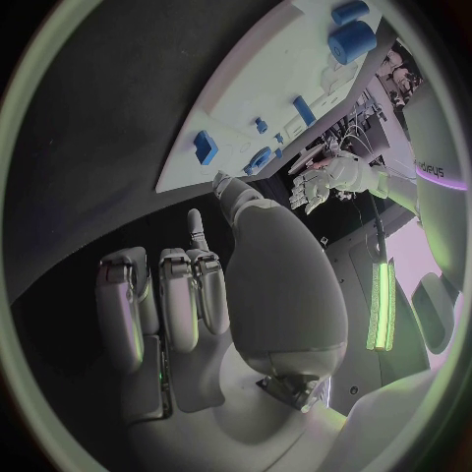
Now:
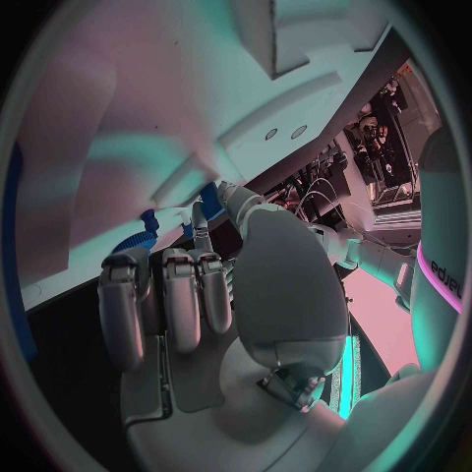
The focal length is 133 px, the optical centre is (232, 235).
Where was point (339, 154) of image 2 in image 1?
[375, 106]
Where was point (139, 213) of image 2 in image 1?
[276, 133]
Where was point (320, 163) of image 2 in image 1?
[357, 115]
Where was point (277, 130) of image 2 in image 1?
[325, 102]
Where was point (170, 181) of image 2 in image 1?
[292, 120]
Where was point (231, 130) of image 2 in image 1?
[312, 104]
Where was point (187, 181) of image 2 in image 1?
[297, 121]
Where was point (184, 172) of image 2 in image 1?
[298, 118]
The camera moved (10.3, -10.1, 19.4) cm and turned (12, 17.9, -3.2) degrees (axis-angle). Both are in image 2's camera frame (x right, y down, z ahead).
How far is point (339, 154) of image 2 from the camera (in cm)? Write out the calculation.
Same point in image 1: (375, 106)
Lens distortion: too large to triangulate
Depth: about 93.6 cm
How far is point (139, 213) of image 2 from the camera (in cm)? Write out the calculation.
Same point in image 1: (276, 133)
Lens distortion: too large to triangulate
Depth: about 10.3 cm
